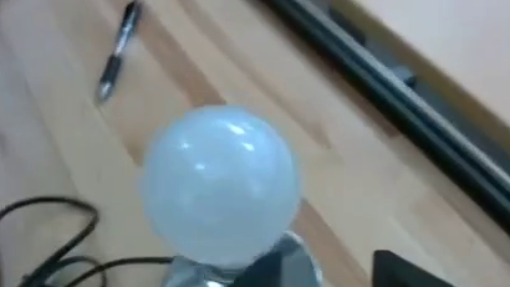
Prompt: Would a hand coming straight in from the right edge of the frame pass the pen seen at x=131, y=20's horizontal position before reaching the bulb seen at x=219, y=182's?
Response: no

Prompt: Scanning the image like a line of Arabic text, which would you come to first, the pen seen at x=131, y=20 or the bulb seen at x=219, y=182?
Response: the bulb

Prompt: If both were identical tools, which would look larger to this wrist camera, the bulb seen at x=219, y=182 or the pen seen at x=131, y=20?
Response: the bulb

